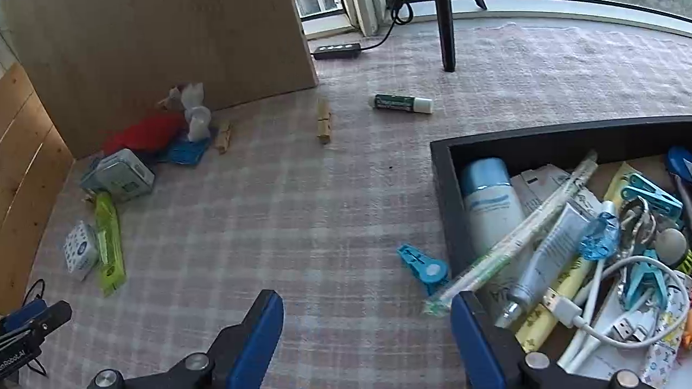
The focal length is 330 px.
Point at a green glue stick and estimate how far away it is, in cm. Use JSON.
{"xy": [420, 105], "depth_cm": 33.2}
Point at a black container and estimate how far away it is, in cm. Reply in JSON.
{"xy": [619, 139], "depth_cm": 24.0}
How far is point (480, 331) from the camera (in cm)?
8.9
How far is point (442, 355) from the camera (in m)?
0.215
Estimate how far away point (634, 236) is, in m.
0.173
